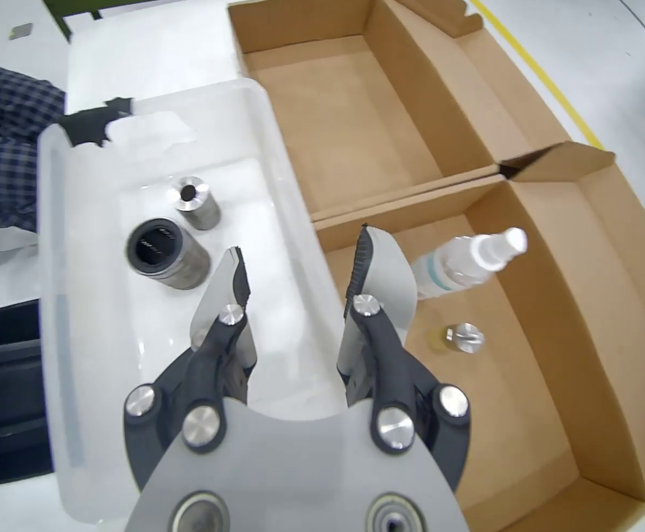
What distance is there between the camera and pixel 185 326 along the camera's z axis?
0.838ft

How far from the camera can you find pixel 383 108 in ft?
1.125

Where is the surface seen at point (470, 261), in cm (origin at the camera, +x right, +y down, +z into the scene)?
(10.0, -0.3, 17.8)

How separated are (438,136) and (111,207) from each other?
39.6 cm

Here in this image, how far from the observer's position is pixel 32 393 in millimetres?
467

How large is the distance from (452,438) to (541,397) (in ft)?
0.980

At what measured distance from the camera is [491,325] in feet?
0.927

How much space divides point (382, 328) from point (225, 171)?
0.943 feet

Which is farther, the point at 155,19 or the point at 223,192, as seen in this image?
the point at 155,19

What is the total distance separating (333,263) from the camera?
0.927 ft

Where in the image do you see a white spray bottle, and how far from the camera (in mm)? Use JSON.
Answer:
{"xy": [466, 263], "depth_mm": 181}

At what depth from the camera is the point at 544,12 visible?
157.8cm

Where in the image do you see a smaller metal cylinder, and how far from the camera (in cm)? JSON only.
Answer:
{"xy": [195, 200], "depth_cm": 23.5}

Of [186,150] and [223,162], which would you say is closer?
[186,150]

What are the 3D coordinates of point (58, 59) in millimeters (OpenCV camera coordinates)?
(-1282, -994, 1017)

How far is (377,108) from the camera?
342 mm

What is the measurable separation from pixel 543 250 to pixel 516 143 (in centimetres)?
19.4

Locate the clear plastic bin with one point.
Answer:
[52,244]

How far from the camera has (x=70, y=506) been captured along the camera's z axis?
0.446 feet

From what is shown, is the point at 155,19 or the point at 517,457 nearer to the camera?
the point at 517,457

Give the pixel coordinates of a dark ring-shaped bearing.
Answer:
(166, 254)
